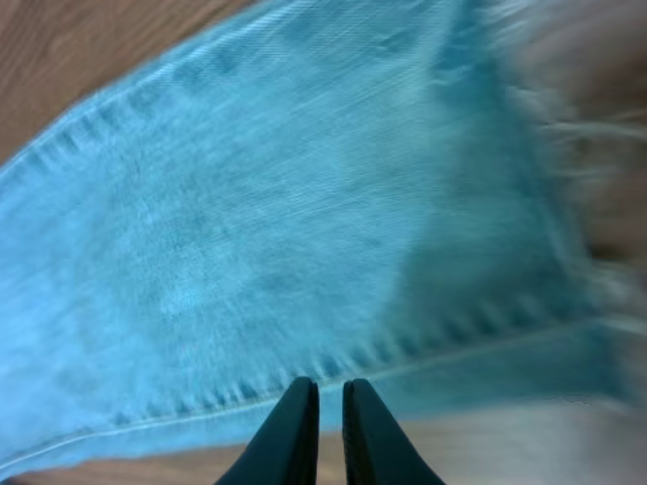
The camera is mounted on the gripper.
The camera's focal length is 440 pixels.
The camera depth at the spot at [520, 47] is 10.2 centimeters.
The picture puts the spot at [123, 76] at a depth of 15.9 centimeters.
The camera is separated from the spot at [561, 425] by 13.0 centimeters.
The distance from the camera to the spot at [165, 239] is 17.9 centimeters.
